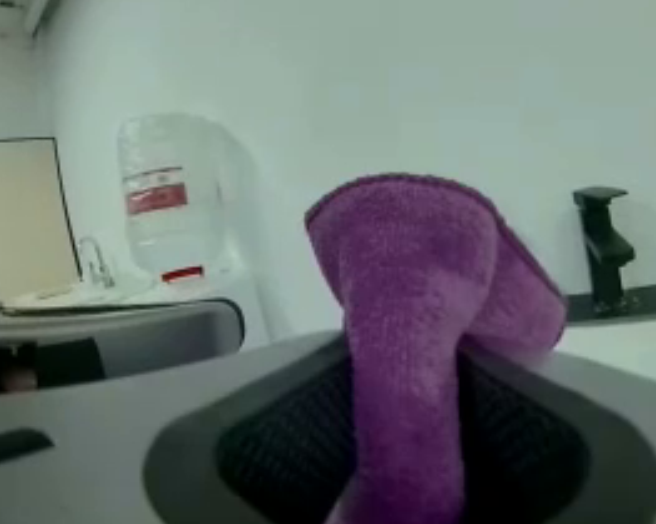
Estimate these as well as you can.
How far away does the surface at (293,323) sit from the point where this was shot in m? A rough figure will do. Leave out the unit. 1.07
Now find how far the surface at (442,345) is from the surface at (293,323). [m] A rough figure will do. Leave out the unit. 0.99
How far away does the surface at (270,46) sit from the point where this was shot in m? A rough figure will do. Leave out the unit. 0.85
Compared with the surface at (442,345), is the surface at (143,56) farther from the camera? Yes
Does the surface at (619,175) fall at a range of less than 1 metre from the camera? Yes
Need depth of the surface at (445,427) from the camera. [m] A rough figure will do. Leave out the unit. 0.09
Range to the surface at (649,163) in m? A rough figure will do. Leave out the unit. 0.43
